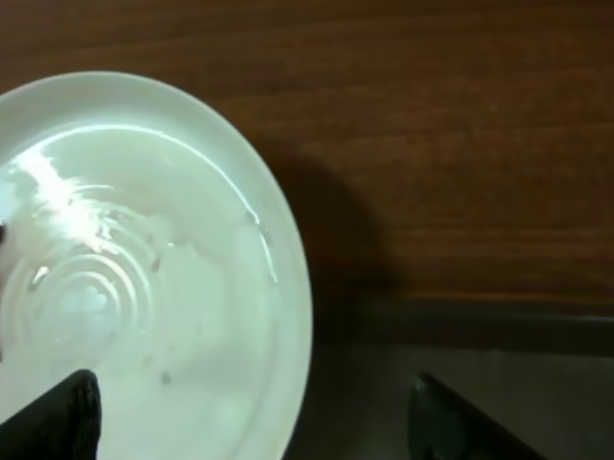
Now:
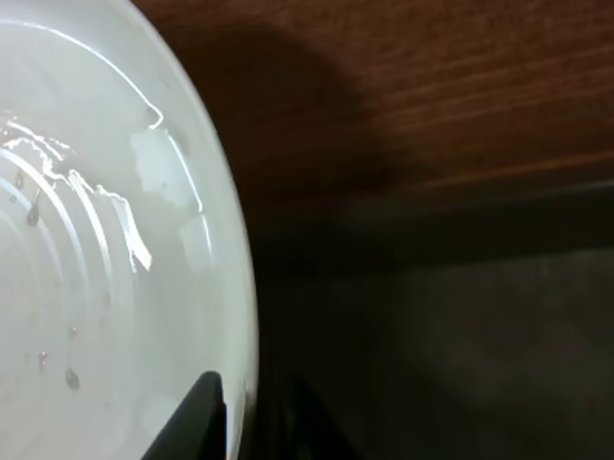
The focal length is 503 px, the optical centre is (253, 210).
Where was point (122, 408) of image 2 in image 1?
[202, 402]
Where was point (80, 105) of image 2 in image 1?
[208, 205]
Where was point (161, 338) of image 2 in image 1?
[237, 361]
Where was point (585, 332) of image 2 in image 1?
[490, 398]
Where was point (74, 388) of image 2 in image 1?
[167, 386]
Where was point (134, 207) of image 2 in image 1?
[229, 274]
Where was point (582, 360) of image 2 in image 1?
[486, 414]
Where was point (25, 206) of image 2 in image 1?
[151, 257]
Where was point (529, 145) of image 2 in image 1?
[476, 281]
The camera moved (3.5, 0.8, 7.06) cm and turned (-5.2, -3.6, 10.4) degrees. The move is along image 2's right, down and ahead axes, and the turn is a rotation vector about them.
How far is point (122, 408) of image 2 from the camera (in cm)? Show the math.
Match in image 1: (202, 402)
Lens distortion: small
Without the rotation = (202, 402) rotated by (5.2, 3.6, -10.4) degrees = (265, 354)
Shift in x = 265 − 122 = 143 px
Pixels from centre = 265 − 253 = 12 px
Depth = (focal length × move right − pixels from centre × move ahead) ÷ shift = (503 × 3.5 − 12 × 7.06) ÷ 143 = (1760.5 − 84.72) ÷ 143 = 1675.78 ÷ 143 = 11.7 cm
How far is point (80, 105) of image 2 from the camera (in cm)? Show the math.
Match in image 1: (208, 205)
Lens distortion: small
Without the rotation = (208, 205) rotated by (5.2, 3.6, -10.4) degrees = (235, 165)
Shift in x = 235 − 80 = 155 px
Pixels from centre = 235 − 253 = -18 px
Depth = (focal length × move right − pixels from centre × move ahead) ÷ shift = (503 × 3.5 − (-18) × 7.06) ÷ 155 = (1760.5 − (-127.08)) ÷ 155 = 1887.58 ÷ 155 = 12.2 cm
